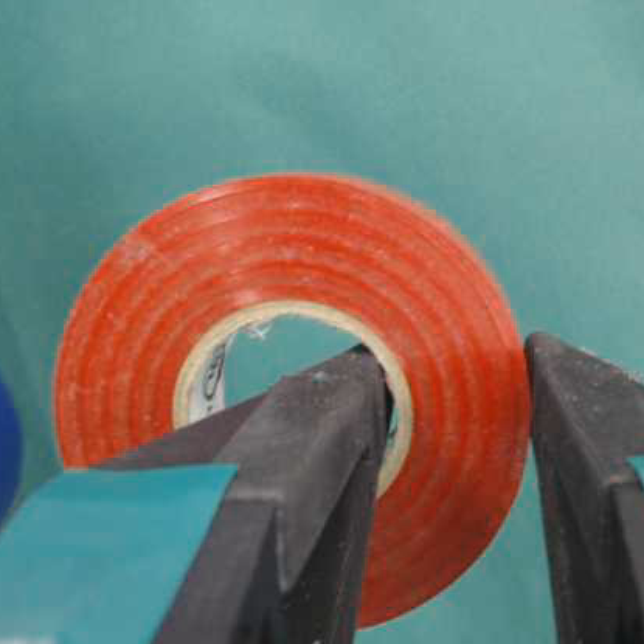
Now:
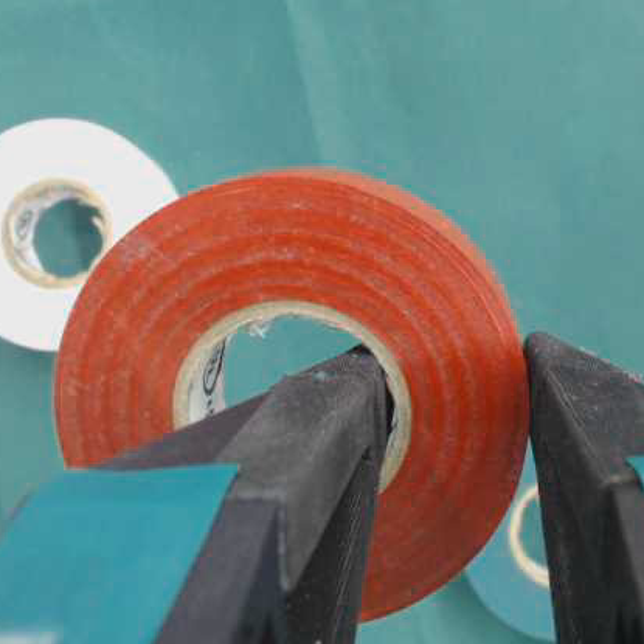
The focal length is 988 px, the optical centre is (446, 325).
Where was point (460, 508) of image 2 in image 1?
moved
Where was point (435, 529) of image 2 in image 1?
moved
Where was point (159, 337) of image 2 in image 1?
moved
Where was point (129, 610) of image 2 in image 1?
on the gripper
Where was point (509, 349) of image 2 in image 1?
moved
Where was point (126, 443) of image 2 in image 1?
moved
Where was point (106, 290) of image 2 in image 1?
moved
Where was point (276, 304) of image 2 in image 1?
moved
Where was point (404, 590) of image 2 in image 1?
moved
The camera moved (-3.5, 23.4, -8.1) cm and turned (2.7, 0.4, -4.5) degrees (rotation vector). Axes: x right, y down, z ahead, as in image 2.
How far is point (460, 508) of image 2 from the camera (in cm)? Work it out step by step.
Match in image 1: it moved, so can't triangulate
Depth ≈ 15.1 cm
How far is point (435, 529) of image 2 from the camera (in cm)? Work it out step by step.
Match in image 1: it moved, so can't triangulate
Depth ≈ 15.2 cm
